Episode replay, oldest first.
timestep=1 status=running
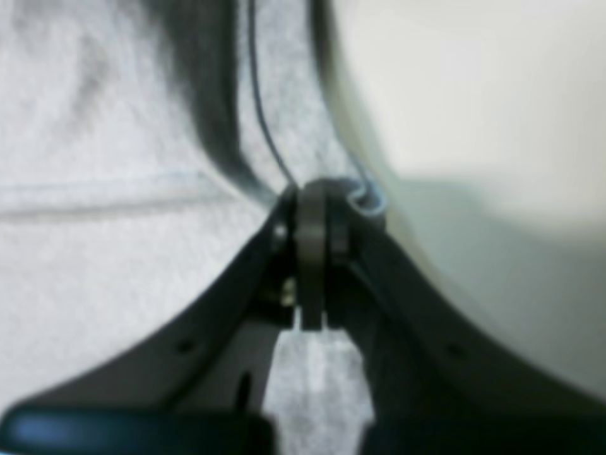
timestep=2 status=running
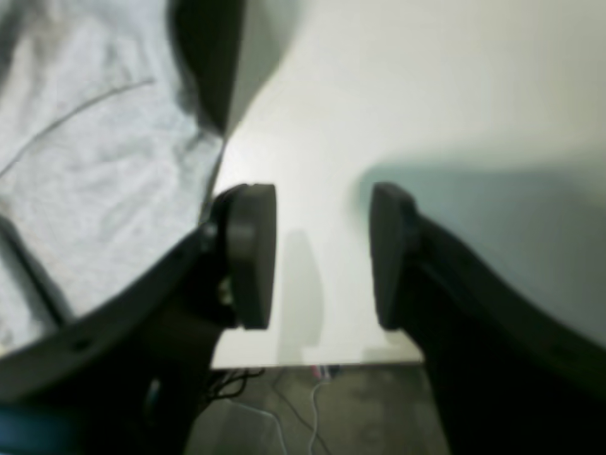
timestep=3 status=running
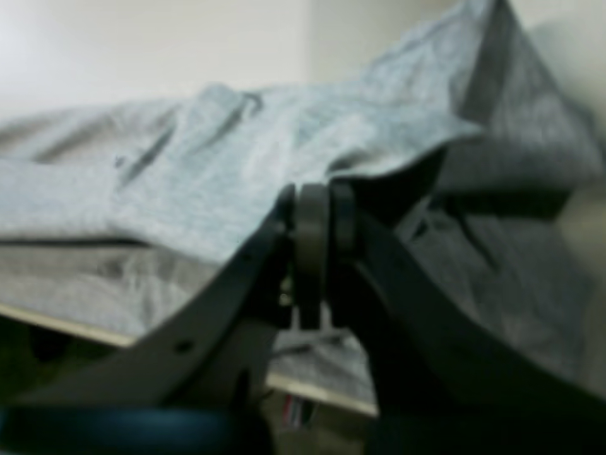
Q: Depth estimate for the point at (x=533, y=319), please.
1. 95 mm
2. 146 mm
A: 2
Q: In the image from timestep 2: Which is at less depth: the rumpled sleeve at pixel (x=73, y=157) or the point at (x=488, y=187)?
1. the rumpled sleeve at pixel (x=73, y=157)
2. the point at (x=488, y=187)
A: 2
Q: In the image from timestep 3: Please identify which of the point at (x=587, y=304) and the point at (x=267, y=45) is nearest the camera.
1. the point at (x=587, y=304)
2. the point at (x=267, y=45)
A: 1
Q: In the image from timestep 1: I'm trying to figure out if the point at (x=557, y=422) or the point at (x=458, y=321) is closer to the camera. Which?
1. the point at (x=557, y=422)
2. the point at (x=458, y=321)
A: 1
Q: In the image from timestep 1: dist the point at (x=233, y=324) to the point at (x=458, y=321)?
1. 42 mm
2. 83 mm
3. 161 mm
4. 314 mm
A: 1
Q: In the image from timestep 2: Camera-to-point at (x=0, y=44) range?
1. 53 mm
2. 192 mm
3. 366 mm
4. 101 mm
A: 2
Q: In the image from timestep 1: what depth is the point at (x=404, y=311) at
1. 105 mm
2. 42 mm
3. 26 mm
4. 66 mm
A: 4
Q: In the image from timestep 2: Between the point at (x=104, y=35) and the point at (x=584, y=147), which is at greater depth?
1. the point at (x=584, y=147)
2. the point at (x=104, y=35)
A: 2
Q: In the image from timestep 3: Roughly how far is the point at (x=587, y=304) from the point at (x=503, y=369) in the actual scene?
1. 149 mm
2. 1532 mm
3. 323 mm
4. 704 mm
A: 1
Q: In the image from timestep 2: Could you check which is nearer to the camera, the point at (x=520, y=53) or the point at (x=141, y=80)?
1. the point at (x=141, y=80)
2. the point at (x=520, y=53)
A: 2
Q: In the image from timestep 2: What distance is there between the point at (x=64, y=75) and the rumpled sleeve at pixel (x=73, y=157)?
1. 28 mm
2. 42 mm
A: 2
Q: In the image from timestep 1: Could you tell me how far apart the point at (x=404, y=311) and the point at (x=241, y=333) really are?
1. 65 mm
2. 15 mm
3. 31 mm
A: 3
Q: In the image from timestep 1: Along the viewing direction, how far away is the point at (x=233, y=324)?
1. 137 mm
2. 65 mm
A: 2
